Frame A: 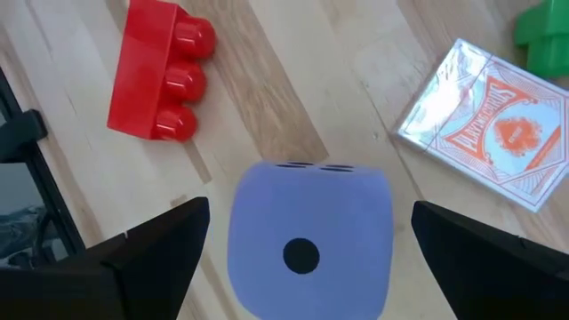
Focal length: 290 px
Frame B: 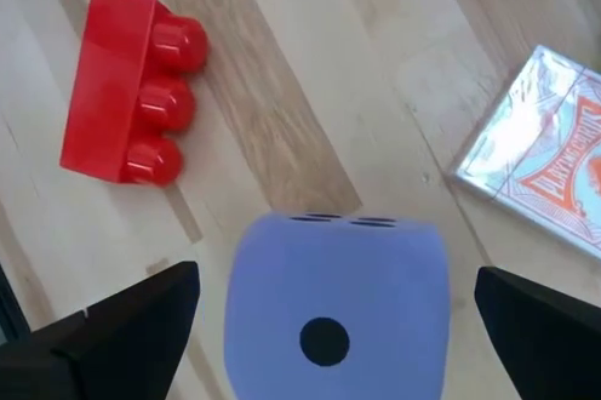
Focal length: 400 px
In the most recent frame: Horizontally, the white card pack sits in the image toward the right.
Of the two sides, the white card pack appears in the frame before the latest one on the right.
